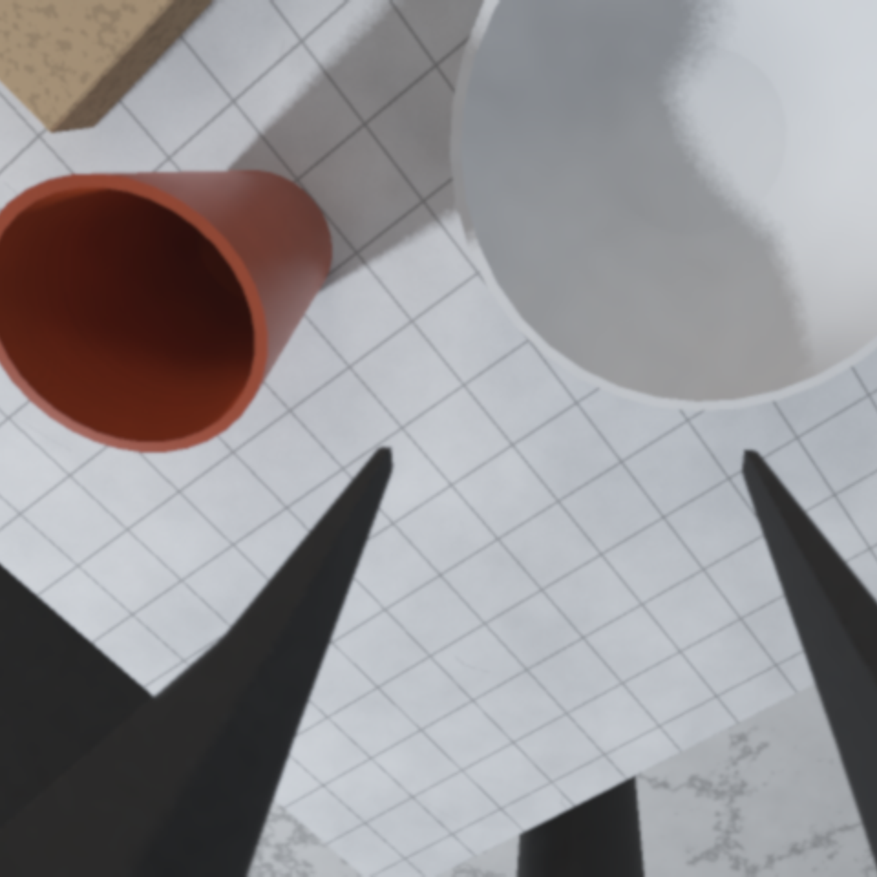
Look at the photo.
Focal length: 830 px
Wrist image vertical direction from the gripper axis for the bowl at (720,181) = up
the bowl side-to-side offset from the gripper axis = right 5 centimeters
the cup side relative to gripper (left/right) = left
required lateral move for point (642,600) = right
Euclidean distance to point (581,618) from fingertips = 21 centimeters
